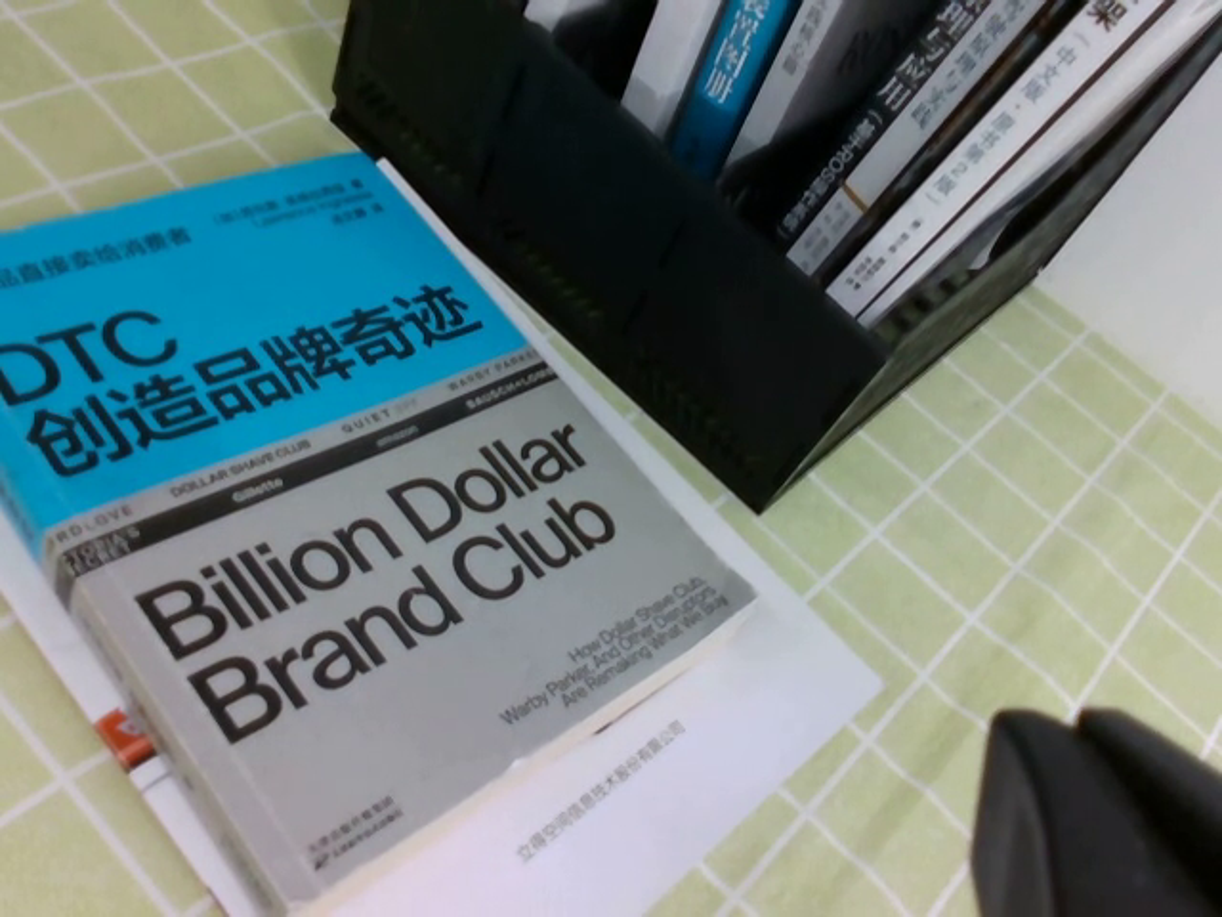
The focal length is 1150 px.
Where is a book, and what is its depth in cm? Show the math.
Position in the image: (308, 488)
Edge pixels: (83, 626), (522, 337)
Span in the image = sqrt((522 - 83)**2 + (626 - 337)**2) = 526 px
Actual span ~ 17.1 cm
Depth = focal length * actual span / span in the image = 1150 * 17.1 / 526 = 37.4 cm
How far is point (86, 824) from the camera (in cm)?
29.8
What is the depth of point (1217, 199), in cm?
54.5
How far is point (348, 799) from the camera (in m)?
0.293
